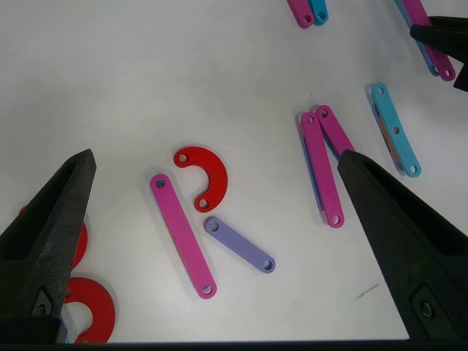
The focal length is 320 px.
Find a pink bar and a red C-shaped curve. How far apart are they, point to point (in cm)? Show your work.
Pink bar: at (166, 199), depth: about 30.5 cm
Red C-shaped curve: at (194, 155), depth: about 32.0 cm
Offset across the image: about 5.1 cm
Depth offset = 32.0 - 30.5 = 1.5 cm
Distance = sqrt(offset across the image^2 + depth offset^2) = sqrt(5.1^2 + 1.5^2) = 5.3 cm
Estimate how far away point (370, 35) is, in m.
0.385
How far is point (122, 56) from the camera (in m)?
0.320
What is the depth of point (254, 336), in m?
0.321
